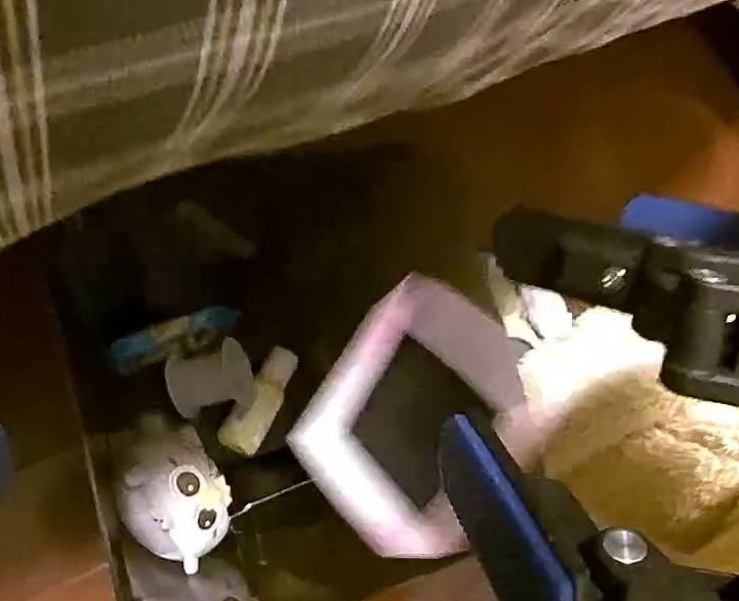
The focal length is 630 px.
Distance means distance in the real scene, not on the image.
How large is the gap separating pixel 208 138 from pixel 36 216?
0.044m

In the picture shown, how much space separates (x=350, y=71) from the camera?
0.134 metres

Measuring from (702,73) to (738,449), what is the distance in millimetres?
866

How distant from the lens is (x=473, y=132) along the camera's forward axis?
0.623 meters

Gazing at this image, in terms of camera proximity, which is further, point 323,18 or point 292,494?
point 292,494

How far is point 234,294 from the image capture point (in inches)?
16.80

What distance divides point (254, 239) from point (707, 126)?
79.3cm

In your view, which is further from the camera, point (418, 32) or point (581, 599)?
point (418, 32)

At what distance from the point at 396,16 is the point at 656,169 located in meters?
0.750

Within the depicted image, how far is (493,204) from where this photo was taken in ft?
1.999

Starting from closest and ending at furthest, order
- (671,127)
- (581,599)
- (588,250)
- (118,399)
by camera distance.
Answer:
(581,599)
(588,250)
(118,399)
(671,127)

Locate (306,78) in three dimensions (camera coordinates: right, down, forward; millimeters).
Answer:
(-12, -46, 125)

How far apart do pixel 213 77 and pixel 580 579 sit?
0.325ft

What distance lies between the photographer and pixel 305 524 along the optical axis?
387mm

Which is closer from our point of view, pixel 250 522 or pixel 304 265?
pixel 250 522

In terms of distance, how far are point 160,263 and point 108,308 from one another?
4.7cm

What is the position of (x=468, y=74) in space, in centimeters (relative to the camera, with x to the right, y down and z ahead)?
(3.6, -7.5, 20.3)

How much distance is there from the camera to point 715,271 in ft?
0.326

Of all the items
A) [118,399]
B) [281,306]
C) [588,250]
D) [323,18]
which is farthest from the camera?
[281,306]

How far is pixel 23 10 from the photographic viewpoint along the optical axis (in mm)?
63

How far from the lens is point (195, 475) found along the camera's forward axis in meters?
0.331

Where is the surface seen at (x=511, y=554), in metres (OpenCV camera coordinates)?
(0.023, 0.038, 0.089)

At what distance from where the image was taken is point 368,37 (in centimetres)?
12.1
